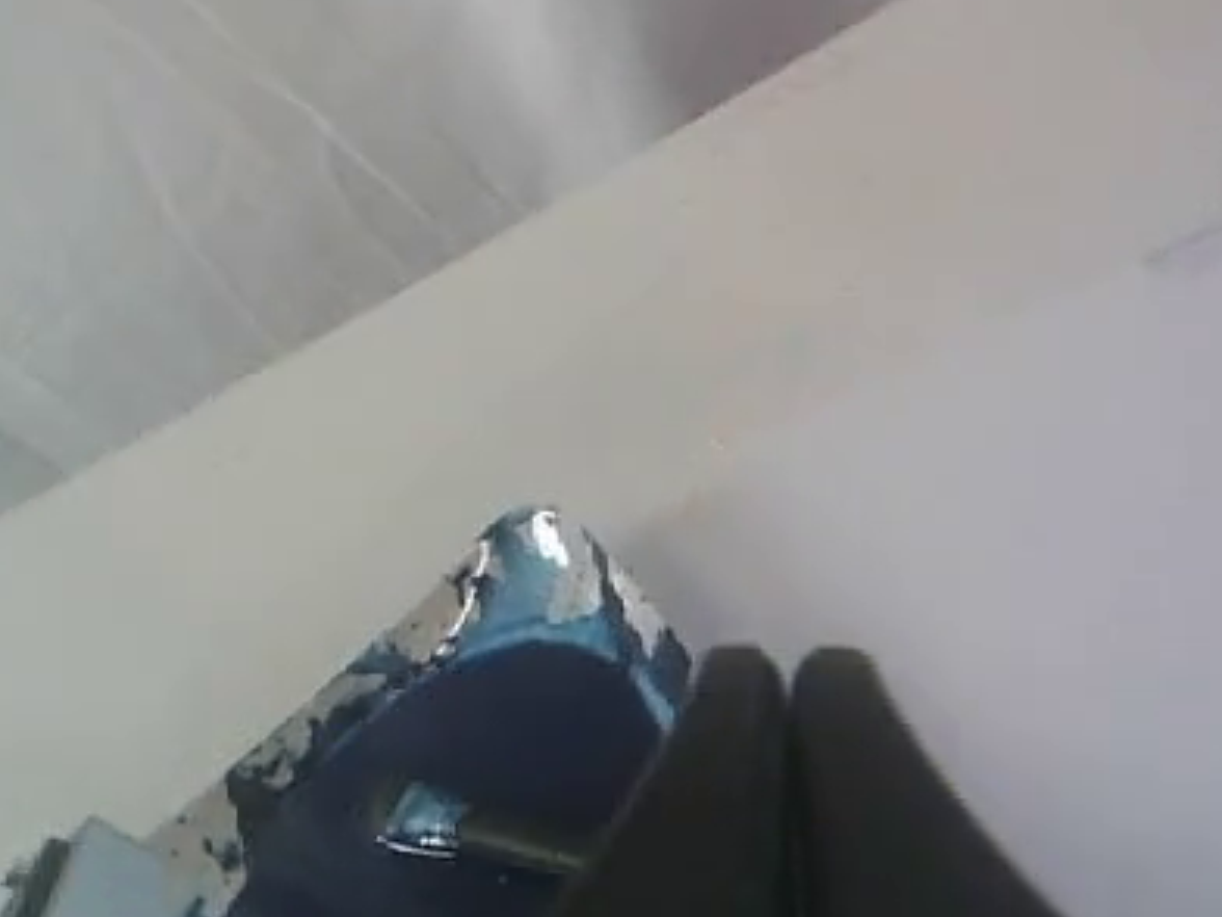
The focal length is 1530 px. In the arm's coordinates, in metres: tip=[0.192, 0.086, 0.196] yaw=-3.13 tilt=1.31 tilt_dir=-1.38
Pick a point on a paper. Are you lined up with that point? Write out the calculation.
Paper: at (1083, 534)
Going straight down, the gripper lands: below the picture
Gap right in the picture ≈ -0.032 m
Gap up in the picture ≈ 0.223 m
Picture right, in the arm's axes = (cos(yaw), sin(yaw)) = (cos(-3.13), sin(-3.13)) = (-1.000, -0.012)
Picture up, in the arm's axes = (-sin(yaw), cos(yaw)) = (0.012, -1.000)
Move = gap right · picture right + gap up · picture up = -0.032 · (-1.000, -0.012) + 0.223 · (0.012, -1.000) = (0.035, -0.223) m
Goal = tip + move = (0.192, 0.086) + (0.035, -0.223) = (0.227, -0.137) m
Length of the move = √(0.035² + (-0.223)²) = 0.226 m
Lined up (within 0.02 m)? 0.226 ≥ 0.02, so no
